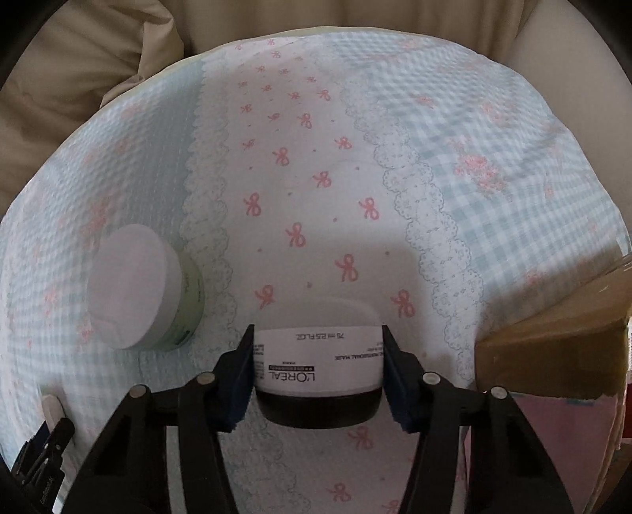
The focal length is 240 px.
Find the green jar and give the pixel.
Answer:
(142, 288)

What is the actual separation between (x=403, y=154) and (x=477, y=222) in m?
0.070

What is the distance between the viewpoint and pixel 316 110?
0.560 ft

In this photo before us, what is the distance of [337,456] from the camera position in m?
0.100

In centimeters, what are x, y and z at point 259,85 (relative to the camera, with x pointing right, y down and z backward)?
(-5.9, -18.6, -18.9)

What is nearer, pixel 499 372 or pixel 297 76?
pixel 499 372

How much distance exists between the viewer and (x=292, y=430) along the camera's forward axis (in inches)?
4.16

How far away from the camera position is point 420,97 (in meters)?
0.177

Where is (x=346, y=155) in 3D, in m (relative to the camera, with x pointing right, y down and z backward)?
(0.020, -0.078, -0.153)

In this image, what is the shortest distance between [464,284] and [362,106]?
0.532ft

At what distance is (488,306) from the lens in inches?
4.73

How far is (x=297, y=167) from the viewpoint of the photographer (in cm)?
15.1

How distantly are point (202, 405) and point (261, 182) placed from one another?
13.3 cm

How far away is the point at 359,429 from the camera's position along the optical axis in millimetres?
105

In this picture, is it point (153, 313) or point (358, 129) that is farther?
point (358, 129)

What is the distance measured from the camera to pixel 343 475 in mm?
96

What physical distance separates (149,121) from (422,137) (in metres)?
0.283
